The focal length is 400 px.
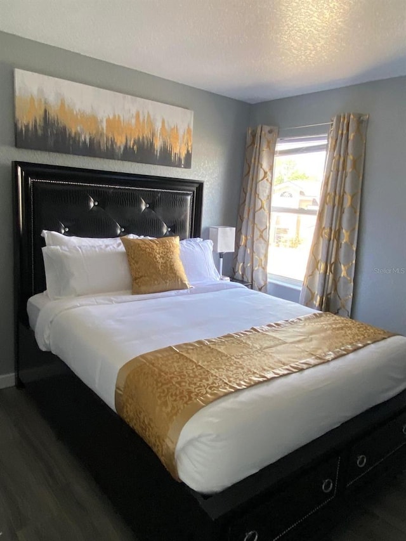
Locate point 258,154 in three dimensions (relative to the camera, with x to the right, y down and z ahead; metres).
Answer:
(0.54, -1.13, 3.93)

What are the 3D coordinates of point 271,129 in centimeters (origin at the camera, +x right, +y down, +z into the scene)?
(66, -135, 385)

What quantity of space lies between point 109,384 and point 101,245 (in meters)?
1.34

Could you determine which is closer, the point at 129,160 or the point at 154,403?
the point at 154,403

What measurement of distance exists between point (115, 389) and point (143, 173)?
6.97 feet

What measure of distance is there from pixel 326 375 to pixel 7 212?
7.57 ft

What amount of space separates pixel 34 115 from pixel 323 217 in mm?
2348

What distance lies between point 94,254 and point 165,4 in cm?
153

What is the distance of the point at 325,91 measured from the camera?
3.46m

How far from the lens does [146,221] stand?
11.0 feet

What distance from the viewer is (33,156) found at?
9.25 feet

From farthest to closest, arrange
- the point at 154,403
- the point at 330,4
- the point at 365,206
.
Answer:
the point at 365,206
the point at 330,4
the point at 154,403

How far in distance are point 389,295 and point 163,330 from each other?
1946 mm

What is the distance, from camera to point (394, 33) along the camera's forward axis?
2.28 metres

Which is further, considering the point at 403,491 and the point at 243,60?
the point at 243,60

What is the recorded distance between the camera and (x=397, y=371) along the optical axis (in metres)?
2.01

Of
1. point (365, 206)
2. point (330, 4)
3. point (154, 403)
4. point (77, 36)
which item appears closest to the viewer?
point (154, 403)

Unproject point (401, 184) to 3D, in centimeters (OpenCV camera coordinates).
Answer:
(149, -64, 302)

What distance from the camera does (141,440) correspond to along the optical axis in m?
1.62

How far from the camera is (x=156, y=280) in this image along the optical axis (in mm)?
2809

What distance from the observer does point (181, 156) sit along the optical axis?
359 centimetres

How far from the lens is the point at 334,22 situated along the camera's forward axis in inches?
86.6

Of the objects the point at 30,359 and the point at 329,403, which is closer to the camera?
the point at 329,403
